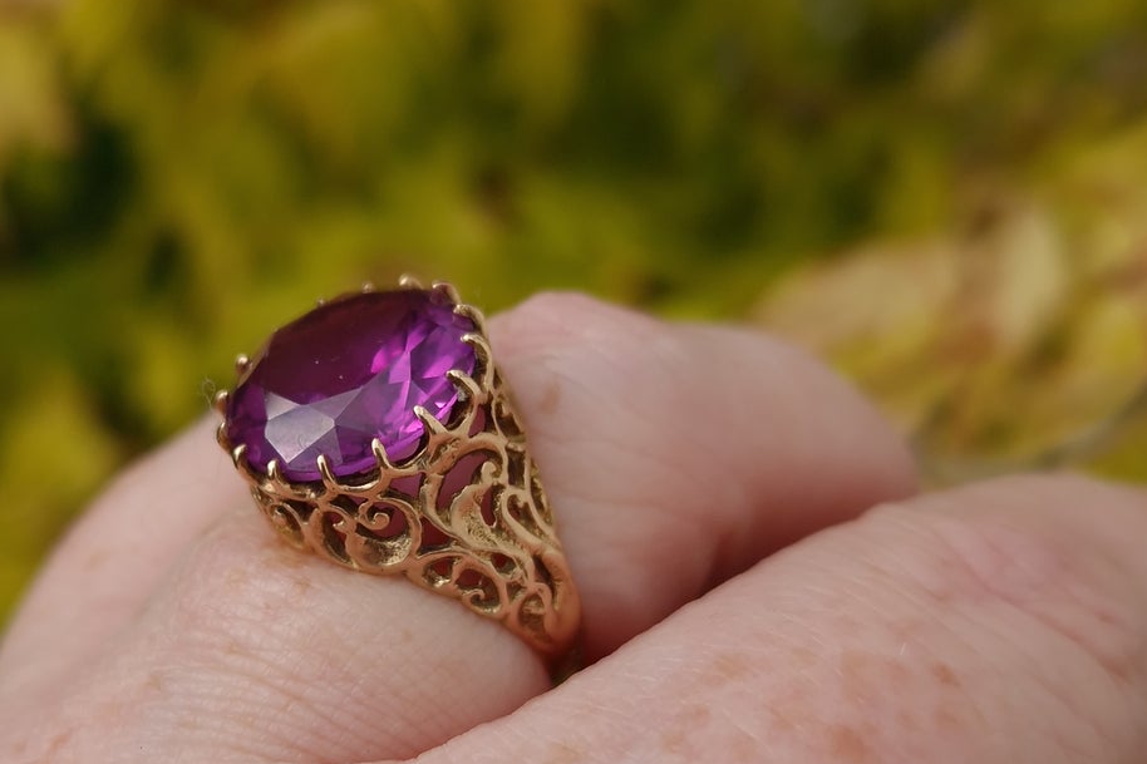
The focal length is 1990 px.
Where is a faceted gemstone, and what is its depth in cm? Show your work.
Position in the image: (350, 383)
Edges: (232, 444), (463, 323)
Size in pixels = √((463 − 232)² + (444 − 323)²) = 261 px
Actual size ≈ 1.4 cm
Distance from the camera = focal length × actual size / size in pixels = 1990 × 1.4 / 261 = 10.7 cm
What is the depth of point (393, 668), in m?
0.106
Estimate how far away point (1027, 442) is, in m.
0.154
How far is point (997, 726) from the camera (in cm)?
10.3
